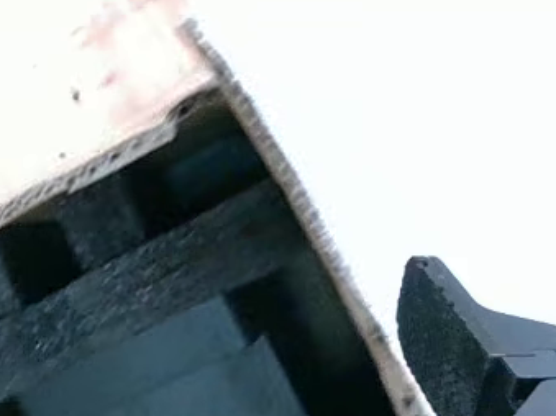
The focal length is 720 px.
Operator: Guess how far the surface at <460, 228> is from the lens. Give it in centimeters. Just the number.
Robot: 38.3
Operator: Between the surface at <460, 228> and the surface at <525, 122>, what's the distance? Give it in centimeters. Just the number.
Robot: 5.9
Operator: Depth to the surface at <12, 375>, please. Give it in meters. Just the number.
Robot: 0.284
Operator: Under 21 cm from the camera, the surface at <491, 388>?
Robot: yes
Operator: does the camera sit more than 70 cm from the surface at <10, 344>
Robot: no
